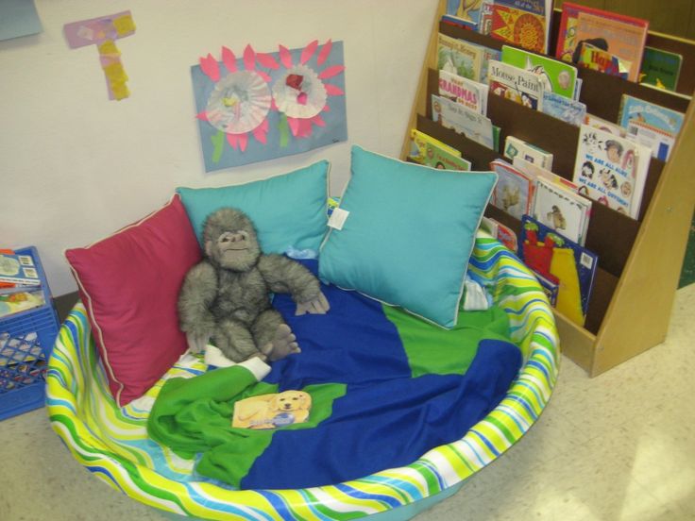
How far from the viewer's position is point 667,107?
143 centimetres

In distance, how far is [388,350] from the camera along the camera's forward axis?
1617 mm

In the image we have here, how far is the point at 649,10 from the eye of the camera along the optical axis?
8.00ft

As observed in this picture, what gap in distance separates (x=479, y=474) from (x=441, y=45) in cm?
123

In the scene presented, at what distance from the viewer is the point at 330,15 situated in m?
1.92

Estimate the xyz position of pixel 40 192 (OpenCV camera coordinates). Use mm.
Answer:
(-789, -176, 1774)

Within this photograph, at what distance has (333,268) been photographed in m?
1.79

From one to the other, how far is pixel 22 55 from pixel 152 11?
1.05 feet

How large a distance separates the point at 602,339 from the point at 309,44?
1.10m

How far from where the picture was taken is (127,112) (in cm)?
178

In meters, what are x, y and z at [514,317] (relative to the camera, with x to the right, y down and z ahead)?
(0.41, 0.14, 1.71)

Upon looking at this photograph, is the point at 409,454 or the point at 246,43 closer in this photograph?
the point at 409,454

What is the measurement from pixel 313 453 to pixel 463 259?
612 millimetres

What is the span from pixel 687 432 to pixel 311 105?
1.29m

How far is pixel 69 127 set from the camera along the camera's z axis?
173 centimetres

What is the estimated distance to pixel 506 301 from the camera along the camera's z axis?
1.75m

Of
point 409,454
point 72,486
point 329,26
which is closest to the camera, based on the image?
point 409,454

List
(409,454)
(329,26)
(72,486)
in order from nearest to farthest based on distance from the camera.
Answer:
(409,454) → (72,486) → (329,26)

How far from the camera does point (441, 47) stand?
2.05m

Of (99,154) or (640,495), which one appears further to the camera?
(99,154)

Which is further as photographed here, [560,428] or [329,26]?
[329,26]

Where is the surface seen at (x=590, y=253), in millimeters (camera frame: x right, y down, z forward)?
(578, -17, 1642)

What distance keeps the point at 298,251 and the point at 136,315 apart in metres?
0.48
